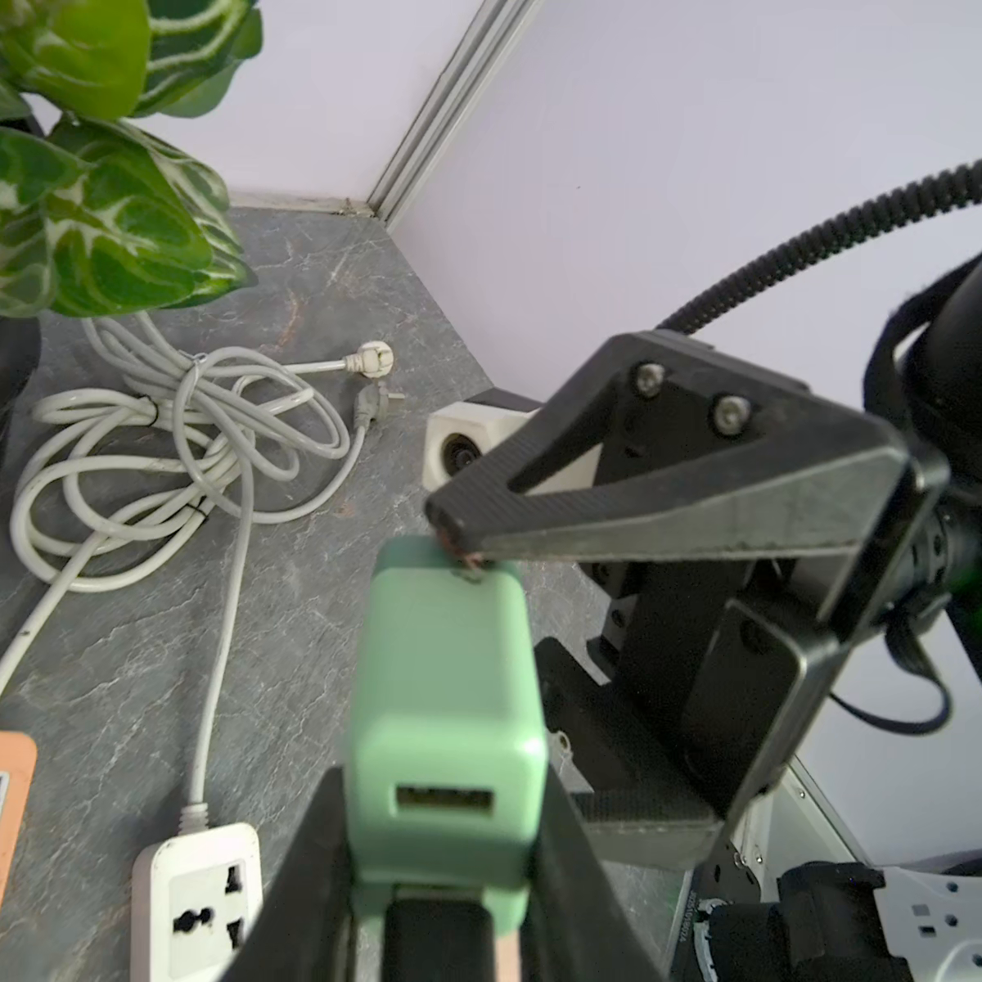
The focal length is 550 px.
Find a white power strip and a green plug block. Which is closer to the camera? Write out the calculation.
White power strip: pixel (195, 874), depth ≈ 24.1 cm
Green plug block: pixel (445, 759), depth ≈ 6.4 cm
Compare the depths: 6.4 < 24.1
Answer: green plug block
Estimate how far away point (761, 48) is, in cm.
49.8
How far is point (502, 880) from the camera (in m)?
0.07
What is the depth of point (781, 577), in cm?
11.1
